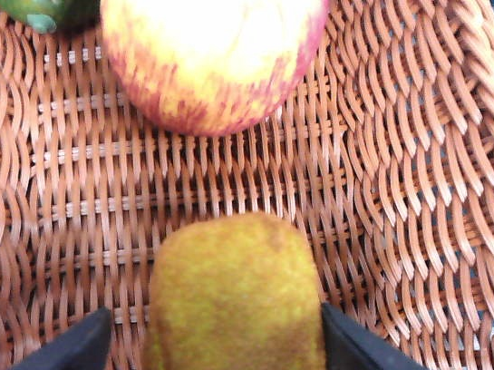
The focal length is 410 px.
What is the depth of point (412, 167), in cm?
15.0
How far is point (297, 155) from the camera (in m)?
0.174
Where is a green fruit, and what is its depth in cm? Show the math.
Pixel: (234, 358)
Edge pixels: (150, 324), (321, 324)
Apparent span = 321 - 150 = 171 px
Actual span ~ 4.7 cm
Depth = focal length * actual span / apparent span = 410 * 4.7 / 171 = 11.3 cm
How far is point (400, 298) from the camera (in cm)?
15.5
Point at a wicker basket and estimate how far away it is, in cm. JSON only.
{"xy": [53, 192], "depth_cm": 16.1}
